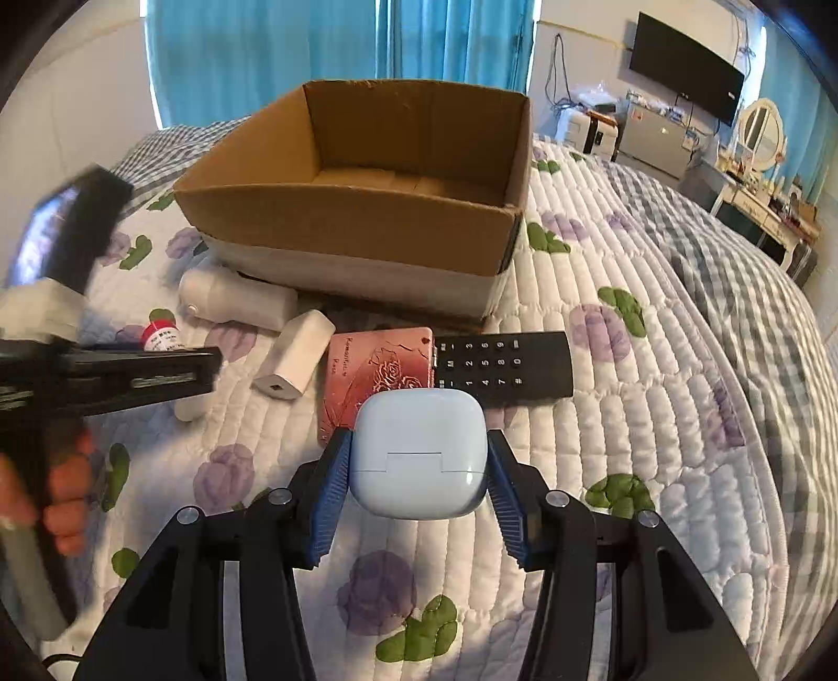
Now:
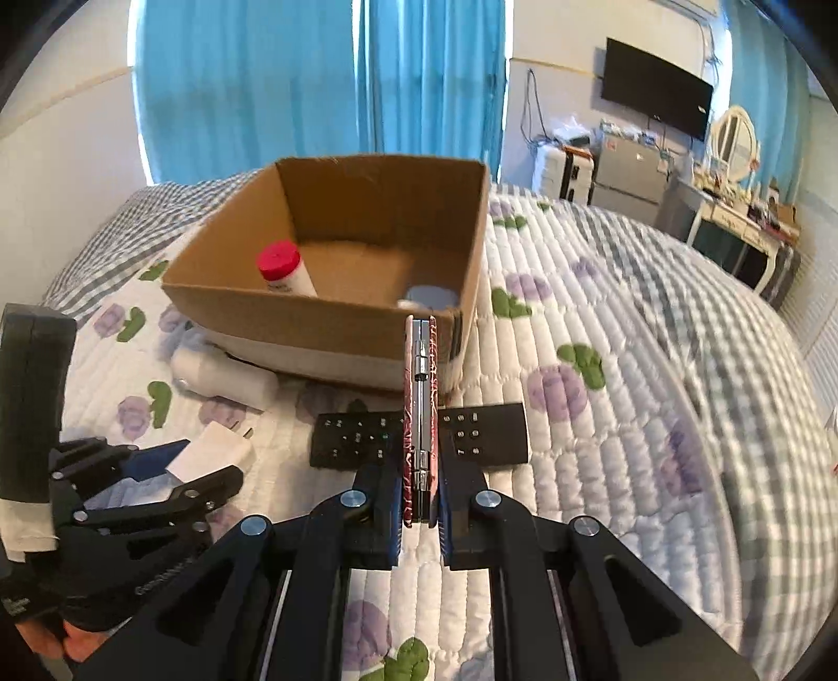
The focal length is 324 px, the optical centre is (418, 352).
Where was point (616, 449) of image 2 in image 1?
[662, 397]
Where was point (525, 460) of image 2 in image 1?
[568, 395]
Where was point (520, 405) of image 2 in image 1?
[563, 335]
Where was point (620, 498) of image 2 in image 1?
[668, 447]
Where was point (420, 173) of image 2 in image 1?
[459, 101]
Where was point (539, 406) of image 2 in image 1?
[582, 343]
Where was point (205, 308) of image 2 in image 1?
[221, 217]
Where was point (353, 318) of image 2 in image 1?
[399, 217]
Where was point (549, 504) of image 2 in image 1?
[594, 446]
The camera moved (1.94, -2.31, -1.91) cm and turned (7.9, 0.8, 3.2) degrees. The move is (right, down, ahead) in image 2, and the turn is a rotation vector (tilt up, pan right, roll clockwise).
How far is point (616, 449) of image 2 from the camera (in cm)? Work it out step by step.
Match in image 1: (662, 397)
Lens distortion: too large to triangulate
Estimated depth ≈ 16.3 cm
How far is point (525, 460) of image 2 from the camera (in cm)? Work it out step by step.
Match in image 1: (568, 395)
Lens distortion: too large to triangulate
Estimated depth ≈ 18.2 cm
